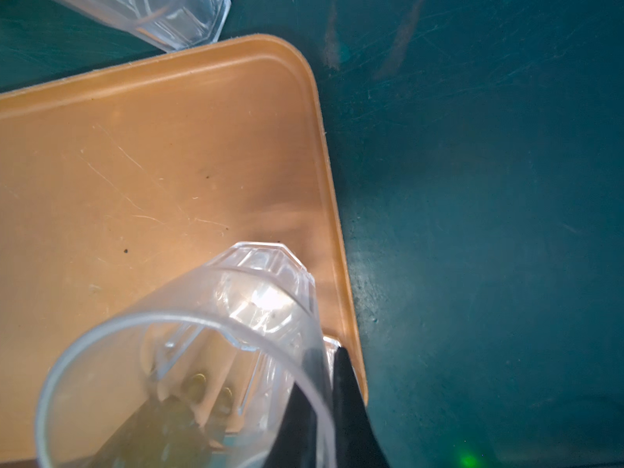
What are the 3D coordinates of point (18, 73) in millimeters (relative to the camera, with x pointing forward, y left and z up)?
(177, 202, 104)

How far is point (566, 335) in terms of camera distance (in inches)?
7.83

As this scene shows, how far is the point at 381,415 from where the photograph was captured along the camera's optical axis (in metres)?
0.220

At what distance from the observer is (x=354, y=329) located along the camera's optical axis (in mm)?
198

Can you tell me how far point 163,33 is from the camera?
14.6 centimetres

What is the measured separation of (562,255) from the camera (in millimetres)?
186

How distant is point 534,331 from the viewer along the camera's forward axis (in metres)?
0.199

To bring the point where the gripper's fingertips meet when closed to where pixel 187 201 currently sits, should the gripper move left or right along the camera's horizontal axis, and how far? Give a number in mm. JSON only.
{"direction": "left", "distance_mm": 89}

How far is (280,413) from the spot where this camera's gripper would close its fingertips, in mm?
32

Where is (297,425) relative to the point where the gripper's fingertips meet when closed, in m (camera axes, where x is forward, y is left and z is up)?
(-0.032, 0.004, 0.001)

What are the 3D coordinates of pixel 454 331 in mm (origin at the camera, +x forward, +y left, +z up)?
(202, -108, -68)

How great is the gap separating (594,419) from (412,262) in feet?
0.624

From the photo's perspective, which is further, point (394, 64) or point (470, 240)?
point (470, 240)

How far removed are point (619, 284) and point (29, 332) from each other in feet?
1.464

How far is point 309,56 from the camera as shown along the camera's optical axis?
16.6 centimetres

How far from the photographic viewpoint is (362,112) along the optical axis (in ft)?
0.561

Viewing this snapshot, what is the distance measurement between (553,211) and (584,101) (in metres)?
0.069

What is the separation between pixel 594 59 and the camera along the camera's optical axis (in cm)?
15.8

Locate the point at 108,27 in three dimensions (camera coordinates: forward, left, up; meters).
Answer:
(0.168, 0.136, 0.128)

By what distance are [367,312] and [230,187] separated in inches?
5.23

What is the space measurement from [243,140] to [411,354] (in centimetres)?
19.3

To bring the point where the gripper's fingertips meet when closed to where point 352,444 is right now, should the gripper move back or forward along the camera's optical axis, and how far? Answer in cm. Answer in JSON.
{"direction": "back", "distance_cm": 3.6}

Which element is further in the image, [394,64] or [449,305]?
[449,305]

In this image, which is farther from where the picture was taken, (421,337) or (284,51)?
(421,337)

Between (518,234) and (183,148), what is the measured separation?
0.242m
